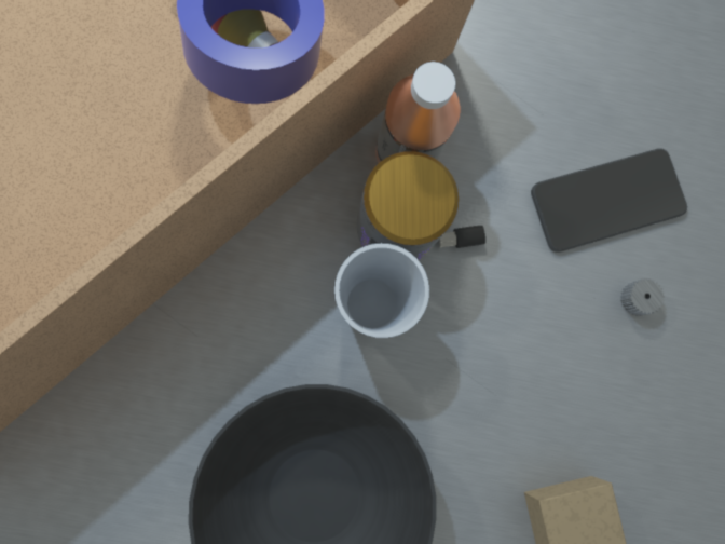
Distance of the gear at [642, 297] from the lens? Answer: Approx. 64.7 centimeters
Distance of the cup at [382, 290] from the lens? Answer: Approx. 65.2 centimeters
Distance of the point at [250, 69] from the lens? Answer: Approx. 56.1 centimeters
